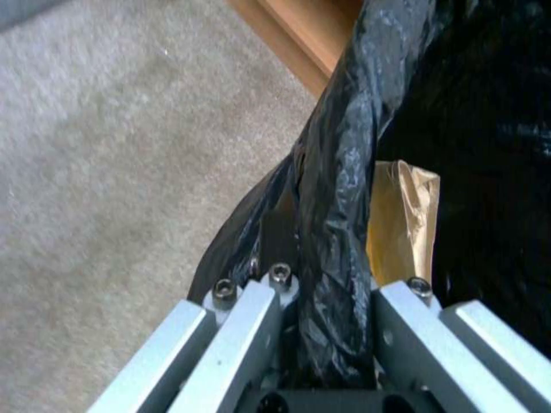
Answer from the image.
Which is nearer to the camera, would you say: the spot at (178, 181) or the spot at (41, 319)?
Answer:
The spot at (41, 319)
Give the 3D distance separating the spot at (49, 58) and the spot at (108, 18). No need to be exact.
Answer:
11 centimetres
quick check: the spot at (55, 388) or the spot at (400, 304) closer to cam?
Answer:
The spot at (400, 304)
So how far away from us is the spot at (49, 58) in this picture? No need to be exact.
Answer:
40 centimetres
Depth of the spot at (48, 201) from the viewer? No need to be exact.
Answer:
34 centimetres
